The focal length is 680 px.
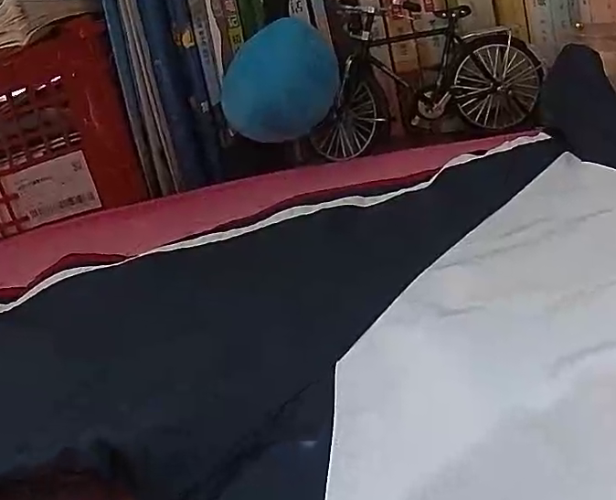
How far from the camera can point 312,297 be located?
262mm

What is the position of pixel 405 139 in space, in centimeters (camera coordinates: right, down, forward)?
(6.4, -7.5, 45.3)

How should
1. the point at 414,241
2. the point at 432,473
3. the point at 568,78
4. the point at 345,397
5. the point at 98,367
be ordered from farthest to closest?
the point at 568,78, the point at 414,241, the point at 98,367, the point at 345,397, the point at 432,473

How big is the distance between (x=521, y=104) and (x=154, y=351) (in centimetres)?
31.0

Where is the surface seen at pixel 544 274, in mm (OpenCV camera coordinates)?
(86, 7, 241)

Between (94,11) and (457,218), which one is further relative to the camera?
(94,11)

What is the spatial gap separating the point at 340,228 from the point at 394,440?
5.89 inches

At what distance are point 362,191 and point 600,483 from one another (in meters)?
0.226

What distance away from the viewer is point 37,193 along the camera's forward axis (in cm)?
44.9

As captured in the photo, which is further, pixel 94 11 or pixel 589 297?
pixel 94 11

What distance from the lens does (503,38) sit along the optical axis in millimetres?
426

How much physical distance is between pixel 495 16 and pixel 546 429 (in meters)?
0.357

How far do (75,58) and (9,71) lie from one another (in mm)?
48

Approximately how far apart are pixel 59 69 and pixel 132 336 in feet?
0.754

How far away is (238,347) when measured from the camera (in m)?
0.238

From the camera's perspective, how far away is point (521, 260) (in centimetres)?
25.5

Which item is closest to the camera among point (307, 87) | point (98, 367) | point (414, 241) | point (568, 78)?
point (98, 367)

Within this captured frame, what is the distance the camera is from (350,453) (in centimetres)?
17.5

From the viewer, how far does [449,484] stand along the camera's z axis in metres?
0.156

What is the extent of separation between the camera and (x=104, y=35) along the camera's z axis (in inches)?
16.17

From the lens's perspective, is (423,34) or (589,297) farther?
(423,34)

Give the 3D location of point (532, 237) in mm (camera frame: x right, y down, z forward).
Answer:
(91, -7, 269)

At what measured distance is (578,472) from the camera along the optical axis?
0.489ft
